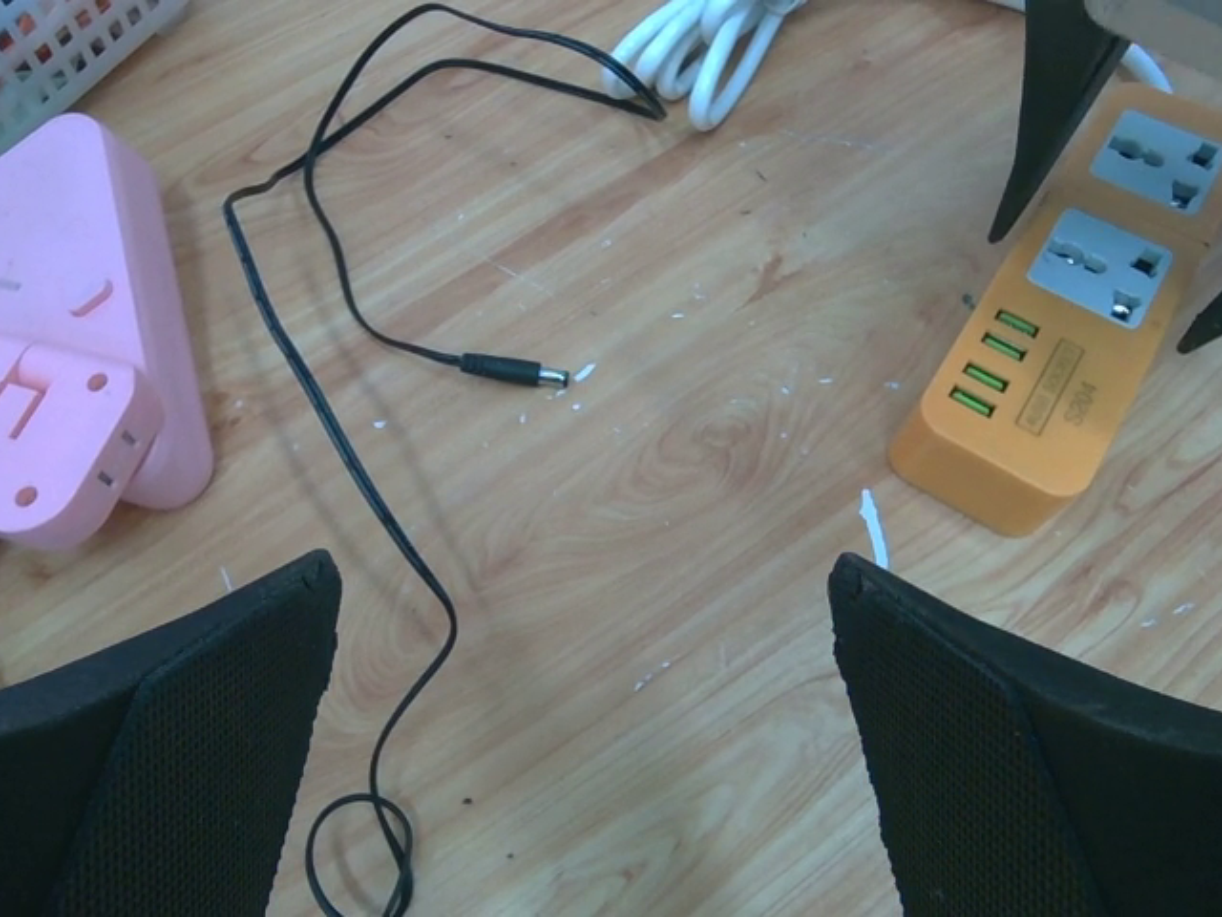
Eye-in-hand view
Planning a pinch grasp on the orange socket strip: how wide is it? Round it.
about 2 inches
